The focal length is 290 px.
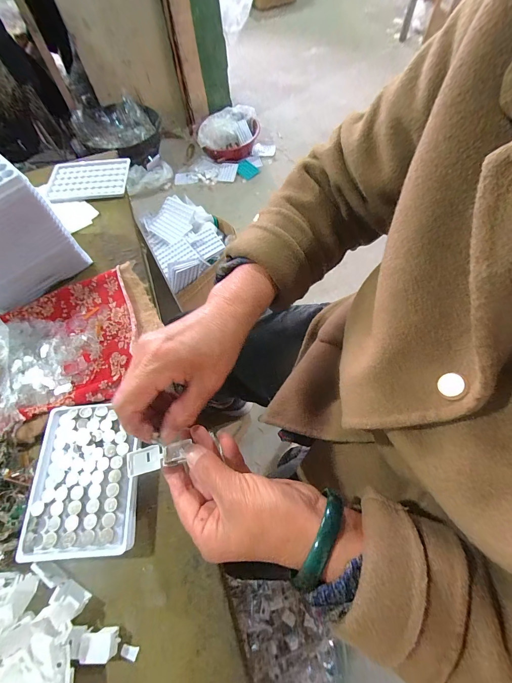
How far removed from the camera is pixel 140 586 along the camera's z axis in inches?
9.74

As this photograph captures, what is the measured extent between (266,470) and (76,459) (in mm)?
675

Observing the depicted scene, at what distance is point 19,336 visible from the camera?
1.112 feet

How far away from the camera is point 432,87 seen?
18.9cm

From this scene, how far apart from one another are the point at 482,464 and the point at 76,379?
356 mm

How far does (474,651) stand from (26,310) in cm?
49.6

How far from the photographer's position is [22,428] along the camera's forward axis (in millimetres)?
298

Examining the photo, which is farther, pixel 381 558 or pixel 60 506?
pixel 60 506

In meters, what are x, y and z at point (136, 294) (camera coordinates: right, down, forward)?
(-0.151, -0.059, 0.368)

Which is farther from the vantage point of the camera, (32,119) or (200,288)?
(32,119)

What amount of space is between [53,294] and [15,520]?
24.2 centimetres

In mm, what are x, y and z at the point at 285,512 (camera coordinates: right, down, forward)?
(20, 117, 201)

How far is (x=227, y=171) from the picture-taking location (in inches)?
61.24

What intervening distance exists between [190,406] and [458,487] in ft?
0.592

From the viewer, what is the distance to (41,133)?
1277 millimetres

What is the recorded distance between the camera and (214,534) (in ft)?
0.696

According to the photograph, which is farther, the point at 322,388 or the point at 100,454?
the point at 322,388

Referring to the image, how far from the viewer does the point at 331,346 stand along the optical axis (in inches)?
13.94

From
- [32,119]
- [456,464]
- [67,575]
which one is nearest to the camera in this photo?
[456,464]

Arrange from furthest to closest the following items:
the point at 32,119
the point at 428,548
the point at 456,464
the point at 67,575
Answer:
the point at 32,119
the point at 67,575
the point at 428,548
the point at 456,464

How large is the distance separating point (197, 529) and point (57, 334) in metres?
0.273

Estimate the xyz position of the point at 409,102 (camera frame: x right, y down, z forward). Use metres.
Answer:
(0.107, -0.167, 0.205)

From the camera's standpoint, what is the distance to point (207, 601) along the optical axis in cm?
23.9
